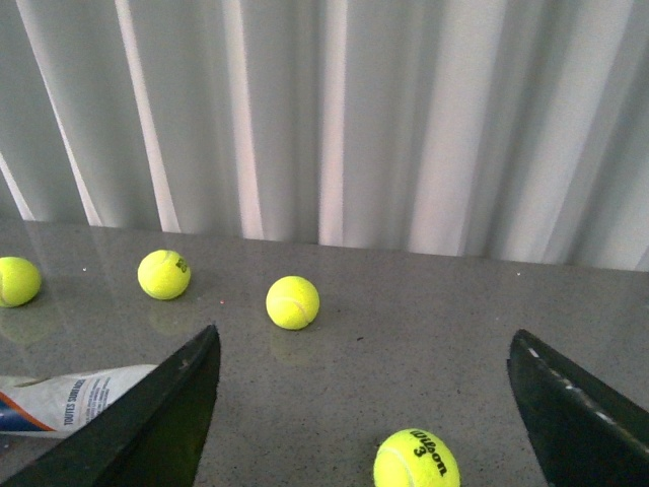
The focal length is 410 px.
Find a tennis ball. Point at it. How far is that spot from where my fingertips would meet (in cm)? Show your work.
Where the fingertips would meet: at (356, 339), depth ≈ 10.0 cm
Tennis ball: at (415, 460), depth ≈ 30.3 cm
Forward = object depth - fingertip depth = 30.3 - 10.0 = 20.3 cm
Right of the fingertips ≈ 6.0 cm
Down from the fingertips ≈ 13.7 cm
Total distance = sqrt(forward^2 + right^2 + down^2) = sqrt(20.3^2 + 6.0^2 + 13.7^2) = 25.2 cm
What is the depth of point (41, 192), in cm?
74.8
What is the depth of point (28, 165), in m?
0.72
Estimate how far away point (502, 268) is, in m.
0.67
